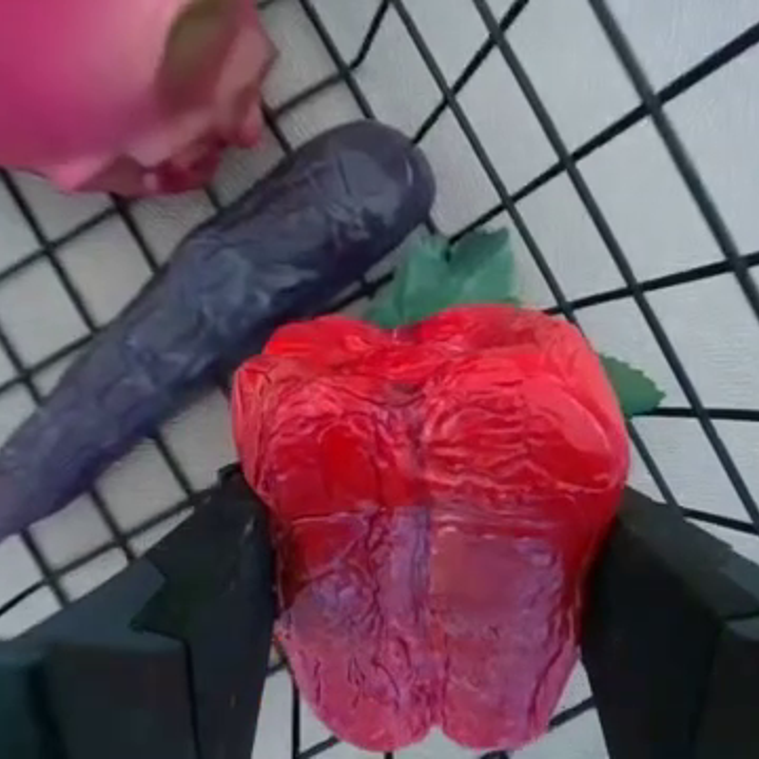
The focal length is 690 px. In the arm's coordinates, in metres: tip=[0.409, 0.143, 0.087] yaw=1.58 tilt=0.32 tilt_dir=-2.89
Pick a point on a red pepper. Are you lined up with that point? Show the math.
Red pepper: pixel (433, 433)
Going straight down, the gripper lands at: (407, 497)
Offset right in the picture ≈ 0.003 m
Offset up in the picture ≈ 0.014 m
Picture right, in the arm's axes = (cos(yaw), sin(yaw)) = (cos(1.58), sin(1.58)) = (-0.009, 1.000)
Picture up, in the arm's axes = (-sin(yaw), cos(yaw)) = (-1.000, -0.009)
Move = offset right · picture right + offset up · picture up = 0.003 · (-0.009, 1.000) + 0.014 · (-1.000, -0.009) = (-0.014, 0.003) m
New position = tip + move = (0.409, 0.143) + (-0.014, 0.003) = (0.395, 0.146) m
Distance to move = √((-0.014)² + 0.003²) = 0.014 m
Lined up (within 0.02 m)? 0.014 < 0.02, so yes
